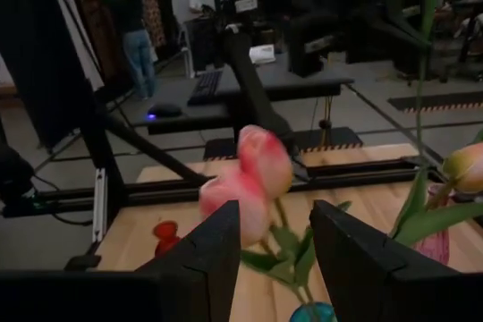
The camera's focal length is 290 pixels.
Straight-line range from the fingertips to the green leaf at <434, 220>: 7 in.
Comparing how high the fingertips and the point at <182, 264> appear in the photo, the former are higher.
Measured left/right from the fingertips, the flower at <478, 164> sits 6 in right.
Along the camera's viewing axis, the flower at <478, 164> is 8 in out.
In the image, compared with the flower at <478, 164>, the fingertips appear lower.
